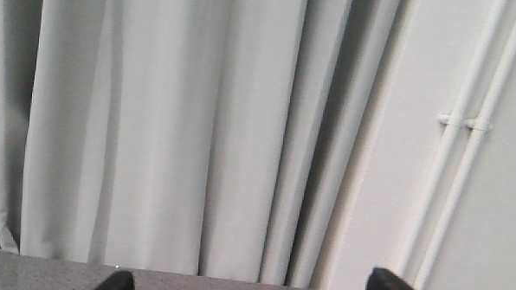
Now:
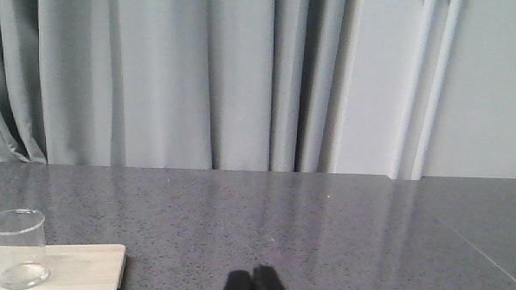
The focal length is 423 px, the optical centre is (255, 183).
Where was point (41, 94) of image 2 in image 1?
[22, 183]
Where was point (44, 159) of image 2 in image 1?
[16, 249]
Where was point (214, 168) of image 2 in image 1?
[199, 274]
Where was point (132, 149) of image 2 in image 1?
[114, 243]
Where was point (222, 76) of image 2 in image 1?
[221, 181]
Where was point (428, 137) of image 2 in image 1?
[432, 266]
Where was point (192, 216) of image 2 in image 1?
out of view
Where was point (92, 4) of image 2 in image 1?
[91, 96]
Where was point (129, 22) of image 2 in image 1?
[129, 116]
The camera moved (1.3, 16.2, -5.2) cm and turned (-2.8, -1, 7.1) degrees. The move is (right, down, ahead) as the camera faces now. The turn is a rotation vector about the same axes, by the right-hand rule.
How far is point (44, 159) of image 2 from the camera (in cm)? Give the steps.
In image 1: (16, 249)
Lens distortion: small
Corrected for the turn = (16, 249) rotated by (2.8, 1, -7.1) degrees = (36, 255)
Disparity in y = 255 - 159 = 96 px
Pixels from centre = 255 - 183 = 72 px
Depth = (focal length * move down - pixels from centre * move ahead) / disparity = (423 * 16.2 - 72 * (-5.2)) / 96 = (6852.6 - (-374.4)) / 96 = 7227 / 96 = 75.3 cm
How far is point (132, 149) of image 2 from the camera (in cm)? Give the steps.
In image 1: (114, 243)
Lens distortion: small
Corrected for the turn = (114, 243) rotated by (2.8, 1, -7.1) degrees = (130, 238)
Disparity in y = 238 - 149 = 89 px
Pixels from centre = 238 - 183 = 55 px
Depth = (focal length * move down - pixels from centre * move ahead) / disparity = (423 * 16.2 - 55 * (-5.2)) / 89 = (6852.6 - (-286)) / 89 = 7138.6 / 89 = 80.2 cm
